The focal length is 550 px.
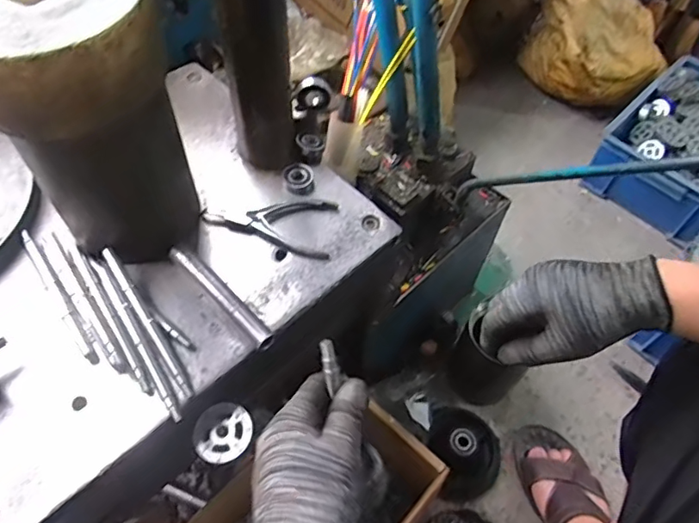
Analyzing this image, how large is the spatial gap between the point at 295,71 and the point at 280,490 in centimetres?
61.5

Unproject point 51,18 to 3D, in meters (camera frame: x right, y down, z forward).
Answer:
(-0.192, -0.157, 0.352)

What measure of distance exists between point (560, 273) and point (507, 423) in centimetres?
56.2

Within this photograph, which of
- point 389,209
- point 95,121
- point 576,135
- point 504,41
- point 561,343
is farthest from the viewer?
point 504,41

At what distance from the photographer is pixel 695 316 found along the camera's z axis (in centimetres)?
41.7

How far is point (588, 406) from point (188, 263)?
0.768 meters

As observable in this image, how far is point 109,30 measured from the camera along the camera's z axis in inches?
13.76

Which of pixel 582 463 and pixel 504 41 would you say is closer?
pixel 582 463

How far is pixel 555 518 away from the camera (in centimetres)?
79.2

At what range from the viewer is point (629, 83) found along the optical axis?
1307 mm

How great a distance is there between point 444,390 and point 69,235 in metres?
0.650

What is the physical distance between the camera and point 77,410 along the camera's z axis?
46.8 cm

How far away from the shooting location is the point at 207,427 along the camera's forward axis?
49.8 centimetres

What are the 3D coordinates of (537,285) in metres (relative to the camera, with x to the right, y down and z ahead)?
(0.160, 0.020, 0.464)

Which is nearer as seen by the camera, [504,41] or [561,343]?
[561,343]

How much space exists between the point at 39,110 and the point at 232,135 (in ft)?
0.977

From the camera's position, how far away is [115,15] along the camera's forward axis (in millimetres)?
355

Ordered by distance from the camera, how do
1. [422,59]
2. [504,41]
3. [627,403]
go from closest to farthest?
[422,59] < [627,403] < [504,41]

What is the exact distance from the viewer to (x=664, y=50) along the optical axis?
150.8cm

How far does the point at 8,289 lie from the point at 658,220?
1.191 meters

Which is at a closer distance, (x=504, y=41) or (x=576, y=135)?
(x=576, y=135)

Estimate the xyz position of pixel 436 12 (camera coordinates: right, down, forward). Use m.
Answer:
(0.089, -0.257, 0.563)

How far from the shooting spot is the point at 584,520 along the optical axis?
0.746 m
